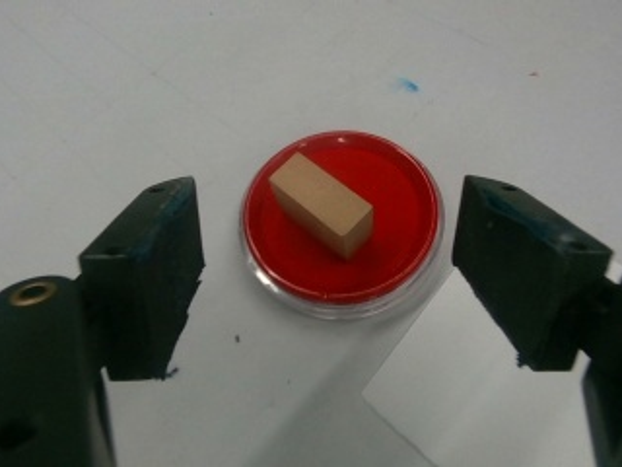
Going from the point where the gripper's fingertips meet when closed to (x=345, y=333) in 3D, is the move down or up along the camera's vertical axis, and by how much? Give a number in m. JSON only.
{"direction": "down", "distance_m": 0.042}

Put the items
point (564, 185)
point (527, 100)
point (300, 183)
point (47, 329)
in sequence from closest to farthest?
1. point (47, 329)
2. point (300, 183)
3. point (564, 185)
4. point (527, 100)

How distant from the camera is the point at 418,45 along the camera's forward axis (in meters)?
0.22

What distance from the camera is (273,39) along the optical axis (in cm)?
23.4

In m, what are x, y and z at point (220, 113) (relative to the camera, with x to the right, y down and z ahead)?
(-0.046, -0.061, 0.214)

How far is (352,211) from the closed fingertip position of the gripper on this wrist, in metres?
0.03

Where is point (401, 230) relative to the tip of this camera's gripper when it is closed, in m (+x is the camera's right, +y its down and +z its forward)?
(0.030, 0.003, 0.051)

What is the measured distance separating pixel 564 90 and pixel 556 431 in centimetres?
14.9

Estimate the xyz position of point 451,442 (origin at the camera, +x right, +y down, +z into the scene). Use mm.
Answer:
(46, 69, 138)

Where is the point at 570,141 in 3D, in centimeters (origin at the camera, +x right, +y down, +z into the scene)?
(11.3, -4.0, 18.4)

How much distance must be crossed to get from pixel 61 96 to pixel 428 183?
20.6 cm

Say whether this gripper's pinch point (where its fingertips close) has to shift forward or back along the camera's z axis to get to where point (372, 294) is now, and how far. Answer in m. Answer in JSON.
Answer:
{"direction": "forward", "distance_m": 0.041}

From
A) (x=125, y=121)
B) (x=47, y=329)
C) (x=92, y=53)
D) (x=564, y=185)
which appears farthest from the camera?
(x=92, y=53)

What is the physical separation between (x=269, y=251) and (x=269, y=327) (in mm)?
29

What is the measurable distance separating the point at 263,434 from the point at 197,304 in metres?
0.06

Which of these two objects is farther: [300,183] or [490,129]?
[490,129]

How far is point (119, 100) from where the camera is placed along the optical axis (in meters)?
0.23

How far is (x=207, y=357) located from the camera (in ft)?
0.52

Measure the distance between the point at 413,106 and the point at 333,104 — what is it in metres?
0.04

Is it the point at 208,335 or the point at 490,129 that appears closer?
the point at 208,335

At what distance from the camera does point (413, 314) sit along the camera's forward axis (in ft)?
0.52

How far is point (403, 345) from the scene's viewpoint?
15.3 cm

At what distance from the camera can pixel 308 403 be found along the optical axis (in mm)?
148

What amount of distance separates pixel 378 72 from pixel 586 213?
0.12m

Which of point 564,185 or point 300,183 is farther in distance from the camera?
point 564,185

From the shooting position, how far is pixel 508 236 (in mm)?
89

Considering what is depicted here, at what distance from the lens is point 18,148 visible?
0.22m
